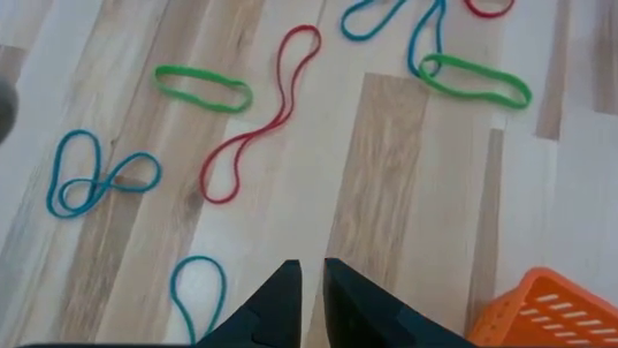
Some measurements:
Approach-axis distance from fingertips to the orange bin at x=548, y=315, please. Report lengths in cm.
The remaining forward travel before the fingers are even with the orange bin is 7.0 cm.

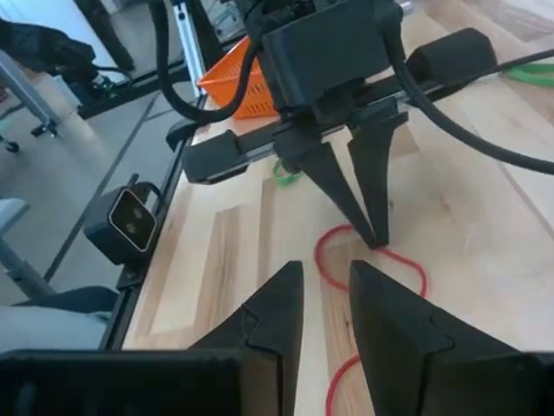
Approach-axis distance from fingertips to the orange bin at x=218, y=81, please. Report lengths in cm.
The remaining forward travel before the fingers are even with the orange bin at x=218, y=81 is 33.0 cm.

